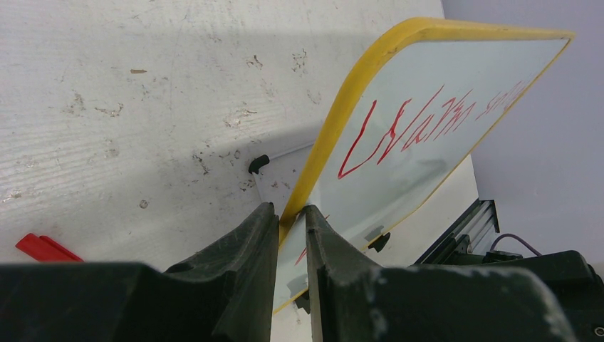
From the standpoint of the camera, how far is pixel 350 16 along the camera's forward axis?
46.3 centimetres

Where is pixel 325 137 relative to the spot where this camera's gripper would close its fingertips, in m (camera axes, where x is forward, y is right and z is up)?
(-0.033, 0.015, 0.031)

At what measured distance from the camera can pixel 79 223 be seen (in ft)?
0.71

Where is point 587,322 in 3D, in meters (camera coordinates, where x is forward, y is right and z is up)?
(0.200, 0.188, -0.096)

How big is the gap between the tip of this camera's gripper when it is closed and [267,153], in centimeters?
19.3

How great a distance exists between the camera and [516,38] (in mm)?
178

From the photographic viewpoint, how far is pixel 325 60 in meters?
0.41

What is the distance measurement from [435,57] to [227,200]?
0.741 ft

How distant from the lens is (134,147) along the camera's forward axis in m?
0.24

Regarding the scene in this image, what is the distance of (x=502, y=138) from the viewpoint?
30.01 inches

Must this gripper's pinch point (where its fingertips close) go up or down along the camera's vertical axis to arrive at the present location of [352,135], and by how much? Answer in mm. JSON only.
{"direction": "up", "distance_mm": 33}

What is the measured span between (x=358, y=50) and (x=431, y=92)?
1.160ft

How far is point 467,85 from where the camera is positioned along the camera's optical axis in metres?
0.18

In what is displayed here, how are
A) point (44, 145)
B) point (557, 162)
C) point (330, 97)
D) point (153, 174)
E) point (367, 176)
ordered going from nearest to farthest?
point (367, 176), point (44, 145), point (153, 174), point (330, 97), point (557, 162)

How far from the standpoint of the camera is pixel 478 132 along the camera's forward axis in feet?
1.08

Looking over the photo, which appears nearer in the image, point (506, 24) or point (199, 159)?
point (199, 159)

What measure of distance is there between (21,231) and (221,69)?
20.5 centimetres

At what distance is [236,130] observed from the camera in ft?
1.02

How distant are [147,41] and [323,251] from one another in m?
0.26

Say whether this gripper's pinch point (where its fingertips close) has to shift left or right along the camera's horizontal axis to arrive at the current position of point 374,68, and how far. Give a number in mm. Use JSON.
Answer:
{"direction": "right", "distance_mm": 29}

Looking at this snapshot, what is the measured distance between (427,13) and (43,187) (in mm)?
734

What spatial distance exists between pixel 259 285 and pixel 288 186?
0.26 m

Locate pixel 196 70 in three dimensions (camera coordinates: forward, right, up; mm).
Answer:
(286, -96, 97)

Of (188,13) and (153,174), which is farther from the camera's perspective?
(188,13)

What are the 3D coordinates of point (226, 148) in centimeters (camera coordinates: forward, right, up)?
(30.1, -7.2, 2.6)

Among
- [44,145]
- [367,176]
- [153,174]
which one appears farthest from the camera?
[153,174]

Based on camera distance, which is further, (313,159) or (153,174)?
(153,174)
